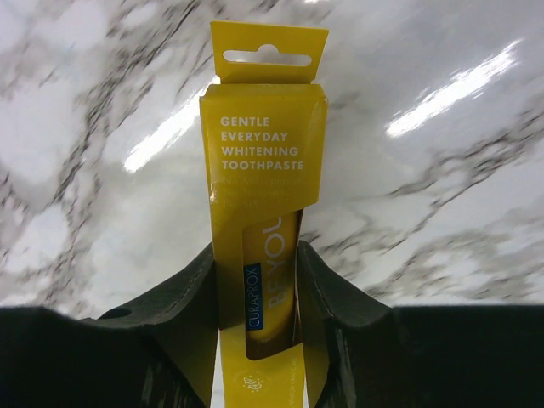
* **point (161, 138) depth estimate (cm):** 16
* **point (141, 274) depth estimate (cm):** 20
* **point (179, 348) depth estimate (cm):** 7
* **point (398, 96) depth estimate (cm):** 14
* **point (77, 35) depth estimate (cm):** 14
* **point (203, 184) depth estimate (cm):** 17
